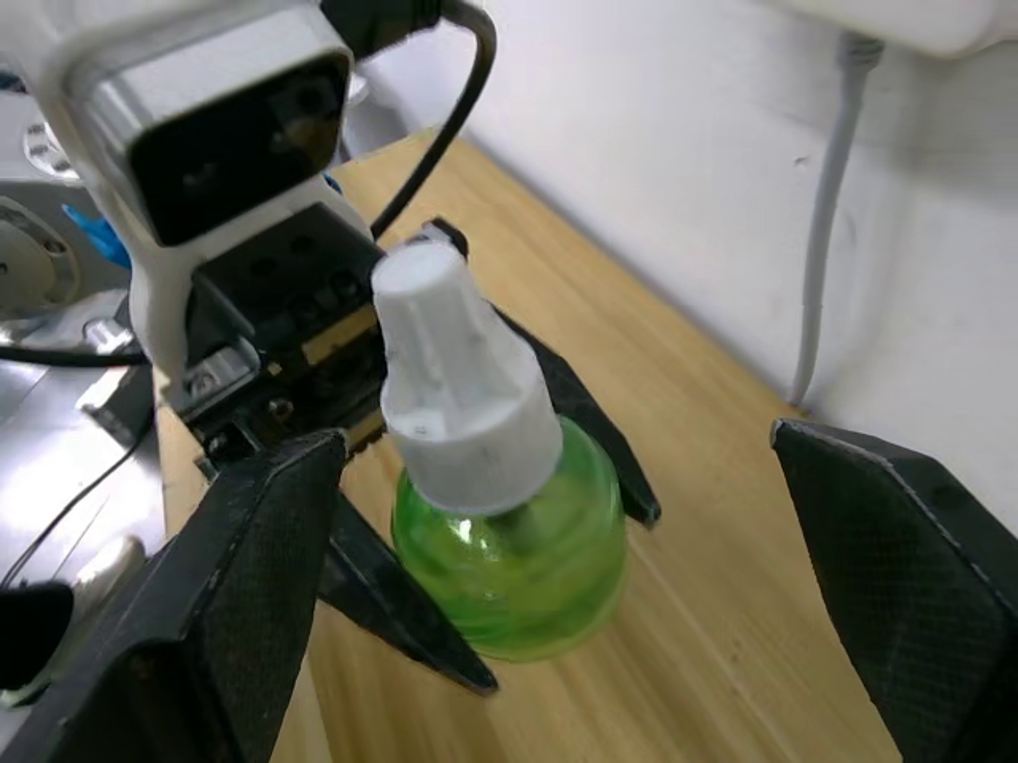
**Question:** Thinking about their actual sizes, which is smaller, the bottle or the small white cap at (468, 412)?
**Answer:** The small white cap

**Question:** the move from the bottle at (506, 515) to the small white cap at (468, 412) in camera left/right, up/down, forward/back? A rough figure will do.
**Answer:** 5 mm to the left, 17 mm up, 11 mm back

